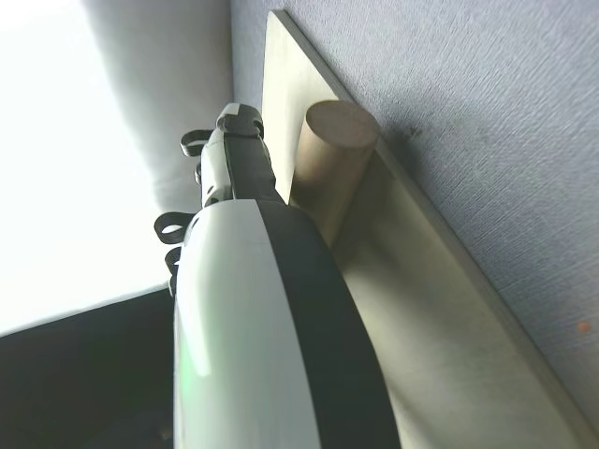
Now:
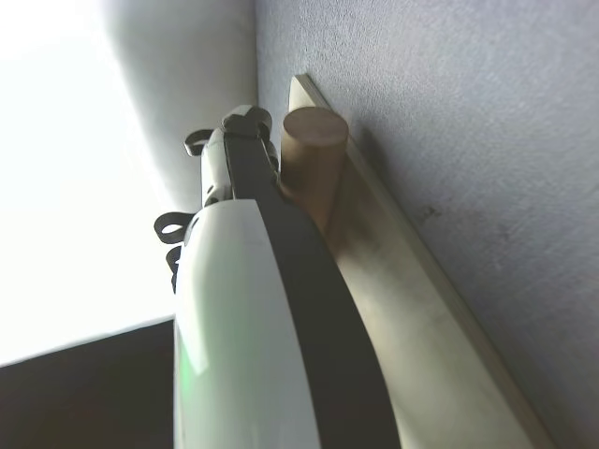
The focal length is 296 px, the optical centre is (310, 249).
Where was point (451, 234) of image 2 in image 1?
[433, 151]
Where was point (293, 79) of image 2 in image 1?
[270, 15]
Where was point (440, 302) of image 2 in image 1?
[422, 222]
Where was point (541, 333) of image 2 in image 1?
[519, 233]
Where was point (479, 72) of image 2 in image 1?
out of view
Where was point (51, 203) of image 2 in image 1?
[9, 164]
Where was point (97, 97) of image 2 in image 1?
[58, 42]
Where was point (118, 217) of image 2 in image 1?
[85, 181]
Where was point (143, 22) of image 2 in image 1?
out of view
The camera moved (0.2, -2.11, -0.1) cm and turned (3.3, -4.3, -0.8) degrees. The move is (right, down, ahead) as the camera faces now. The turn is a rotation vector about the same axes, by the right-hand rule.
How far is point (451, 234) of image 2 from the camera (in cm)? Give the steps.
Same point in image 1: (433, 151)
Lens distortion: small
Corrected for the turn = (433, 151) rotated by (-3.3, 4.3, 0.8) degrees = (459, 168)
Shift in y = 168 − 234 = -66 px
Pixels from centre = 168 − 249 = -81 px
Depth = (focal length × move down − pixels from centre × move ahead) ÷ shift = (296 × (-2.11) − (-81) × (-0.1)) ÷ (-66) = (-624.56 − 8.1) ÷ (-66) = -632.66 ÷ (-66) = 9.6 cm
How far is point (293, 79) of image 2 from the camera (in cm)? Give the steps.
Same point in image 1: (270, 15)
Lens distortion: too large to triangulate
Depth by eye ≈ 16.0 cm
